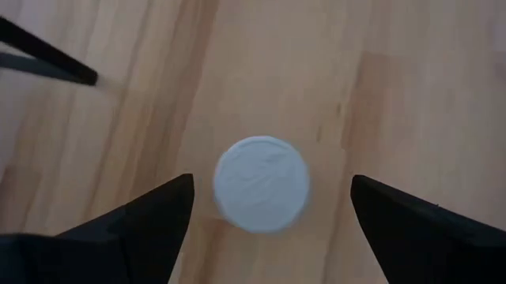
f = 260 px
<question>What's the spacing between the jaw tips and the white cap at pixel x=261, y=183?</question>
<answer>1.4 cm</answer>
